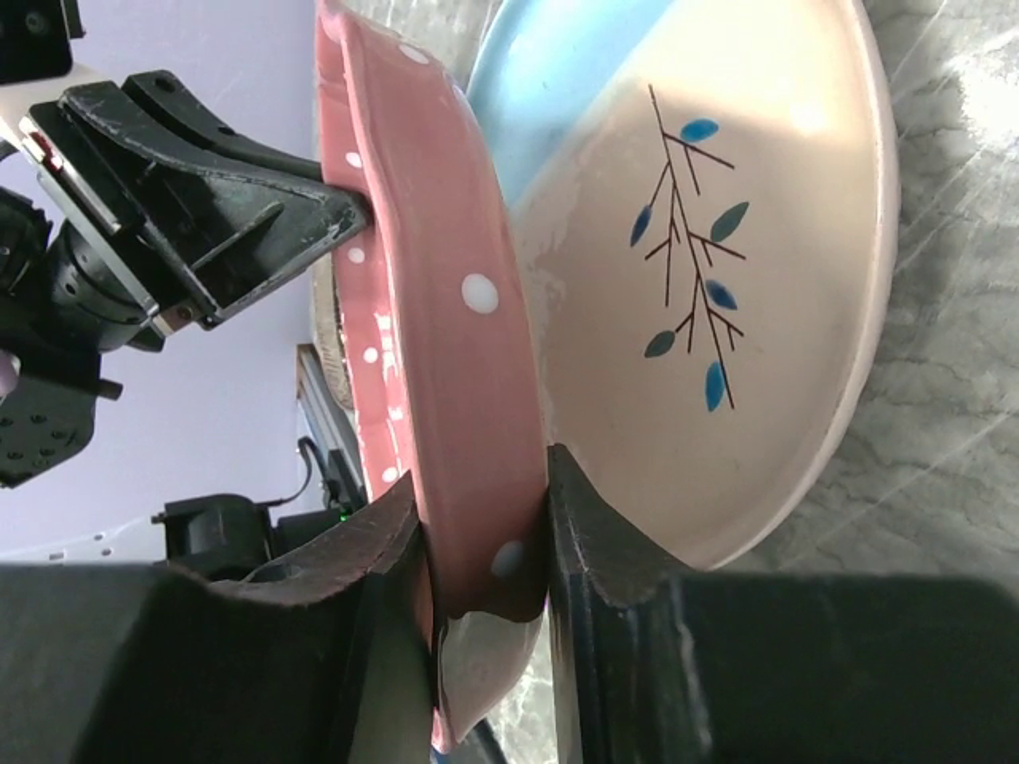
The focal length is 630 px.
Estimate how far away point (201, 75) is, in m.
0.576
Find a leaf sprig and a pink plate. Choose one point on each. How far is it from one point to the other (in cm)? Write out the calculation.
Leaf sprig: pixel (717, 239), depth ≈ 15.6 cm
Pink plate: pixel (430, 317), depth ≈ 9.9 cm
Gap in the image plane ≈ 6.8 cm
Depth gap = 15.6 − 9.9 = 5.7 cm
Distance = √(gap in the image plane² + depth gap²) = √(6.8² + 5.7²) = 8.9 cm
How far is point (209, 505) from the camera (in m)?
0.482
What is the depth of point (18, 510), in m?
0.686
